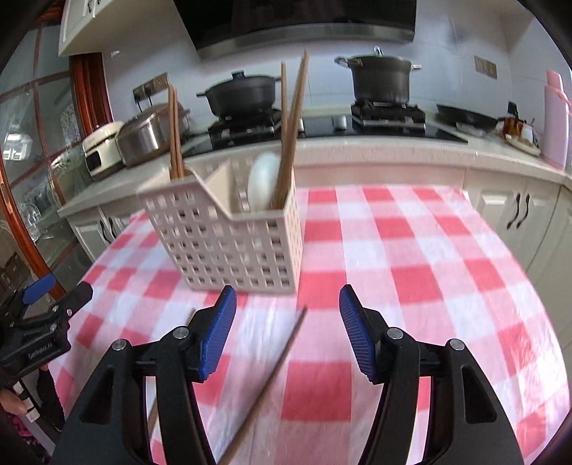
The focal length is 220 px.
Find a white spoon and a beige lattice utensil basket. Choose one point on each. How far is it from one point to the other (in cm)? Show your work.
White spoon: pixel (265, 179), depth: about 21.2 cm
Beige lattice utensil basket: pixel (229, 243), depth: about 20.1 cm
Offset across the image: about 7.1 cm
Depth offset = 21.2 - 20.1 = 1.1 cm
Straight-line distance = sqrt(offset across the image^2 + depth offset^2) = sqrt(7.1^2 + 1.1^2) = 7.2 cm
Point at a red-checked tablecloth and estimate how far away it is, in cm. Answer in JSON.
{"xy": [411, 250], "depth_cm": 26.5}
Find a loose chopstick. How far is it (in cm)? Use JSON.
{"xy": [275, 372], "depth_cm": 16.9}
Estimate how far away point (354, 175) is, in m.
0.432
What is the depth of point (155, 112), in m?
0.617
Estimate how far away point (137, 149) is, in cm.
64.1
